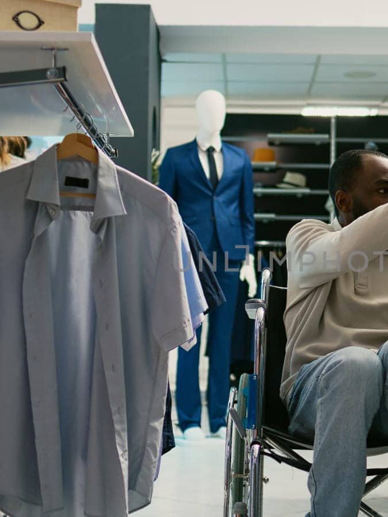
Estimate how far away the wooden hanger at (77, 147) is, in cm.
198.4
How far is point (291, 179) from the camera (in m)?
8.06
